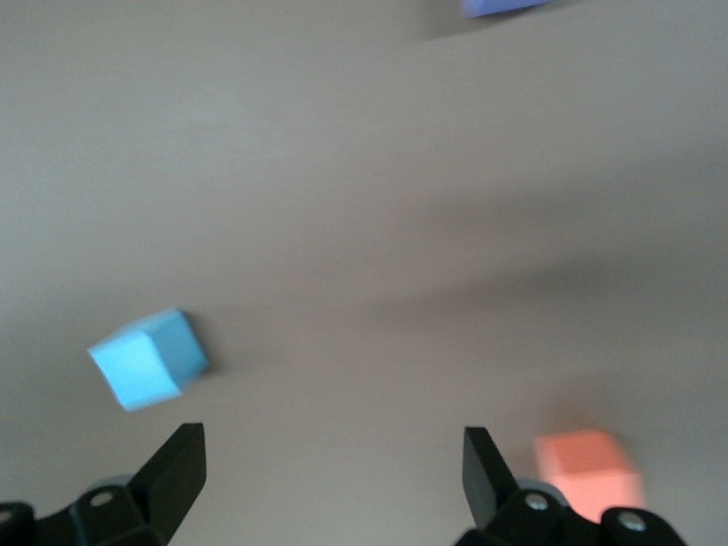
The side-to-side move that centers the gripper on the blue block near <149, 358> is eighteen centimetres left.
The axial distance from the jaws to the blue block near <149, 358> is twenty-two centimetres.
